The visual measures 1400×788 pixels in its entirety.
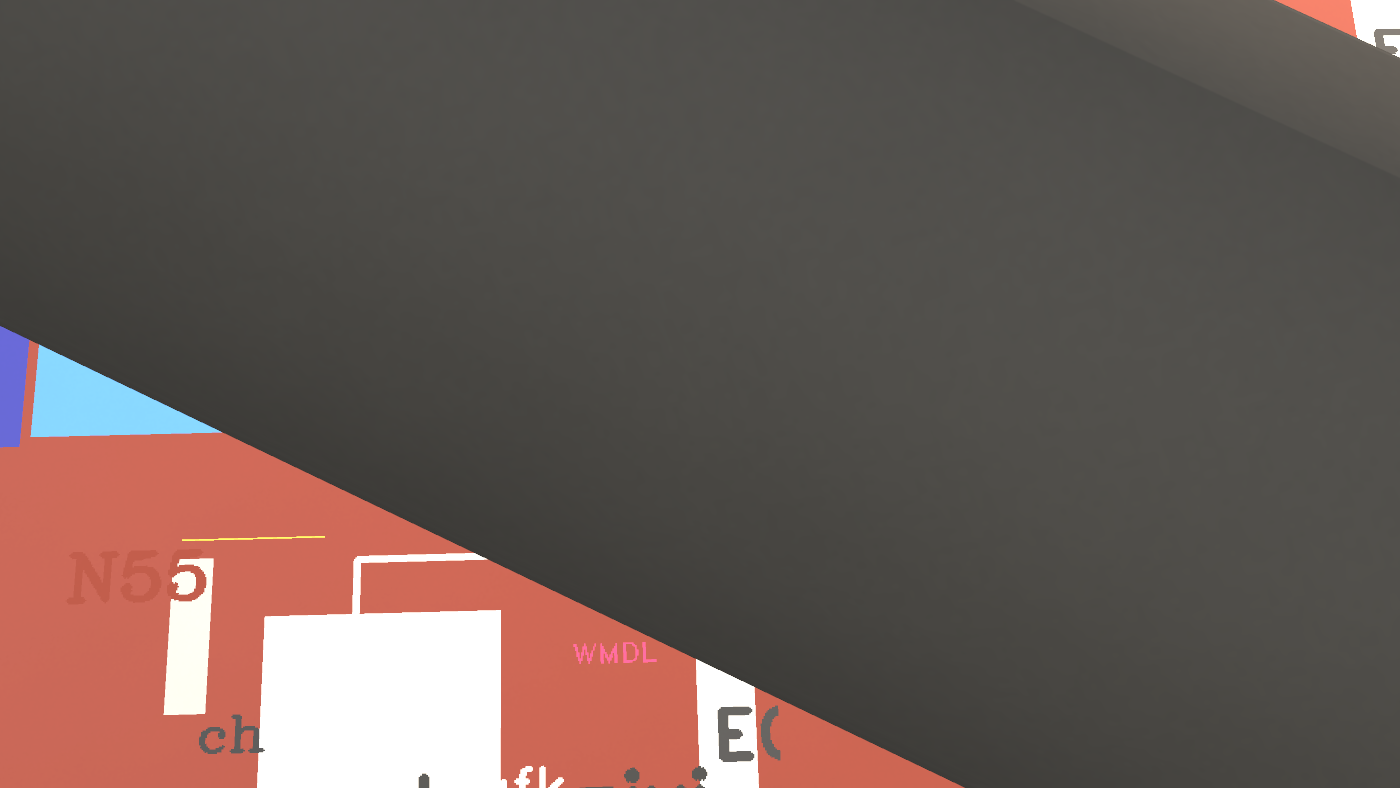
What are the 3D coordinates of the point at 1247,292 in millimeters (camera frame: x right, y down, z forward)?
(27, -5, 115)

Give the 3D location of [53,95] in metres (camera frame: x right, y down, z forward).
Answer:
(-0.033, -0.015, 0.120)

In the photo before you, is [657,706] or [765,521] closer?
[765,521]

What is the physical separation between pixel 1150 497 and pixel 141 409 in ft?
1.357

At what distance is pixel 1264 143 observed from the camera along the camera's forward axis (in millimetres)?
118

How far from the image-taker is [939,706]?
0.125 metres

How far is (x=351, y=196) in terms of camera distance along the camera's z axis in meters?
0.118

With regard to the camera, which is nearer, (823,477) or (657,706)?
(823,477)

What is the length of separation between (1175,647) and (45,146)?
64mm

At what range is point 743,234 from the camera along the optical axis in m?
0.116

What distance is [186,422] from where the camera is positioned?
0.502 metres

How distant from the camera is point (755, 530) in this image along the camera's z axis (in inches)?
4.74

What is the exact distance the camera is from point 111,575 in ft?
1.599

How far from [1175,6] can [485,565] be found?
1.236ft

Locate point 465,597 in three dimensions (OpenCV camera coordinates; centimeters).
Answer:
(-4.9, 4.3, 48.7)

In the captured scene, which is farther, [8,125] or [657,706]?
[657,706]

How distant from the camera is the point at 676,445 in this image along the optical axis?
120 millimetres

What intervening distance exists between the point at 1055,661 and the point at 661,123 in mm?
34

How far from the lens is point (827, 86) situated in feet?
0.381

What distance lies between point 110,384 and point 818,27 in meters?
0.411
